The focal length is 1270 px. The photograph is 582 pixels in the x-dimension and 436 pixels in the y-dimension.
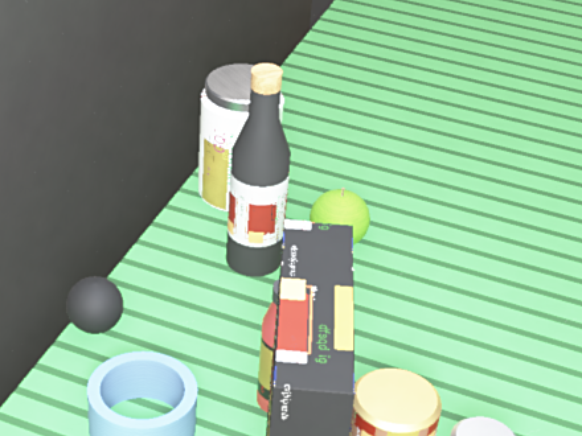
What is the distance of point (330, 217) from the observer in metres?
1.356

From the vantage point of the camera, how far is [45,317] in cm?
181.1

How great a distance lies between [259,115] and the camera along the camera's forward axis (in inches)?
48.91

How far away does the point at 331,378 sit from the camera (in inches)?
32.95

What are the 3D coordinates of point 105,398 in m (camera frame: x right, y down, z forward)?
(-0.169, 0.165, 1.151)

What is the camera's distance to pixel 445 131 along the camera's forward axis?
5.259 ft

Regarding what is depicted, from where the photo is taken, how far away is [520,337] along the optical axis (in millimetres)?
1296

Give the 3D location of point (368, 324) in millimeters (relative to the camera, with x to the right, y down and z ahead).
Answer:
(78, 107, 1294)

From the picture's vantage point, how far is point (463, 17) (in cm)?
185.8

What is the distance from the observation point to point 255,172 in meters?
1.264

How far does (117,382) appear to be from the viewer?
115.8 cm

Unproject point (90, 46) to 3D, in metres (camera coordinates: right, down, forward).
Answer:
(-0.272, -0.233, 1.714)
